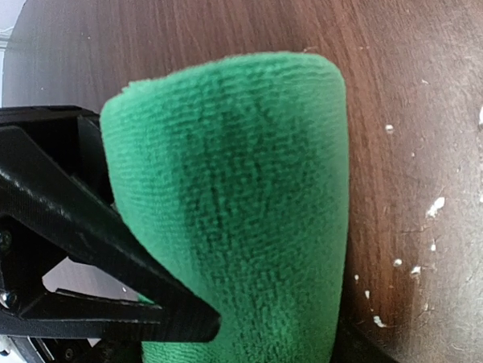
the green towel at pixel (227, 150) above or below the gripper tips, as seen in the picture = Above.
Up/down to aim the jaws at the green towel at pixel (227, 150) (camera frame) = Up.
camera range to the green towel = 52 millimetres.
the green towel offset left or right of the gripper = 2 millimetres left.
